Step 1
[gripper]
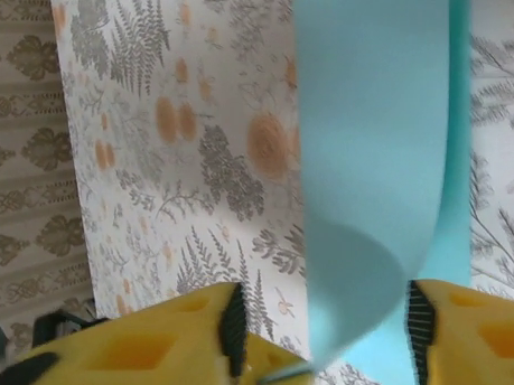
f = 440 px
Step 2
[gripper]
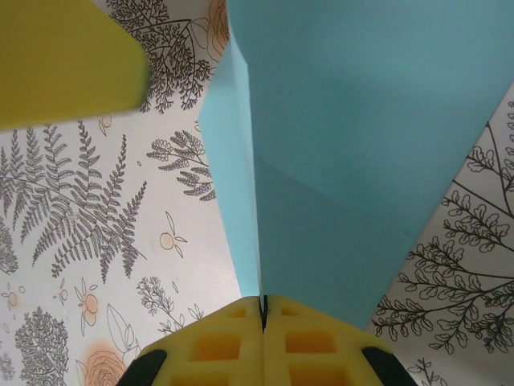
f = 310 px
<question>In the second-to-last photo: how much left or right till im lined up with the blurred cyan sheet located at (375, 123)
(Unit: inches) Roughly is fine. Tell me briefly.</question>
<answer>Something like 1 inch to the right.</answer>
